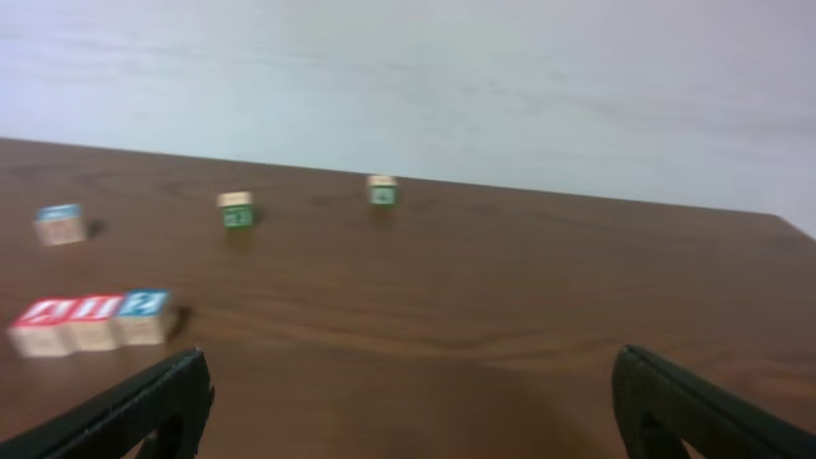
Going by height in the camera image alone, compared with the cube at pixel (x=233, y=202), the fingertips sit lower.
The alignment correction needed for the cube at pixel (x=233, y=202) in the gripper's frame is 7.5 inches left and 3.6 inches down.
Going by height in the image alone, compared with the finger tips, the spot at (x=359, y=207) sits higher.
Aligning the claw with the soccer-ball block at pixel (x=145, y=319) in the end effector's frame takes 7.6 inches left and 4.6 inches down.
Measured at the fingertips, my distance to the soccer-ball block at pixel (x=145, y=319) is 11.2 inches.
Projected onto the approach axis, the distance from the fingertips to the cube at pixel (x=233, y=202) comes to 13.9 inches.
